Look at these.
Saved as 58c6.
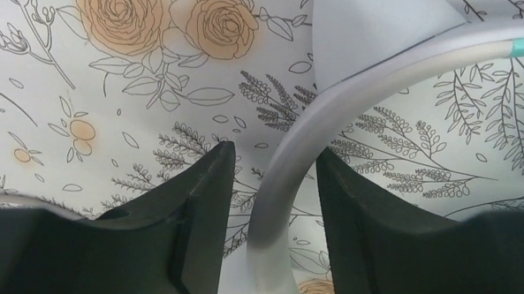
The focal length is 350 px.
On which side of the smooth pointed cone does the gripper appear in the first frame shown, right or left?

left

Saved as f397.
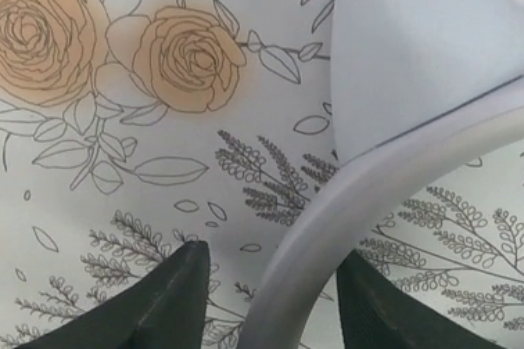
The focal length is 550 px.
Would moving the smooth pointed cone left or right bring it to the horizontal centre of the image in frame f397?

left

